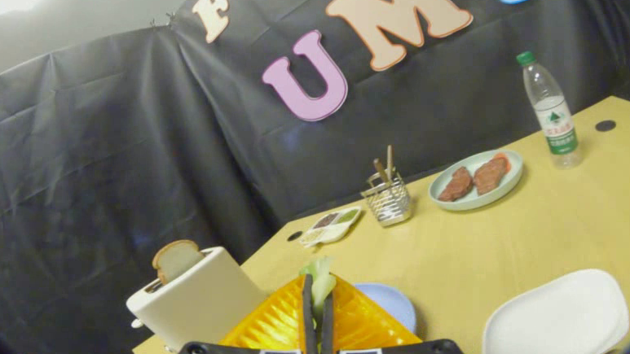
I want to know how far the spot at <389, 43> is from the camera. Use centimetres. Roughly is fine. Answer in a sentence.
The camera is 70cm from the spot at <389, 43>.
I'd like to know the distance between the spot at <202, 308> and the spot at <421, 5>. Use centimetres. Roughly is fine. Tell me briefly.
Close to 99cm.
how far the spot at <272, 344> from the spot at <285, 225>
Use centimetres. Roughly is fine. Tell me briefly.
Roughly 98cm in a straight line.
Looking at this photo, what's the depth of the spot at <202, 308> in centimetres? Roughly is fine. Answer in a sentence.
It's 35cm away.
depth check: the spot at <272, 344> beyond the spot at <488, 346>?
No.
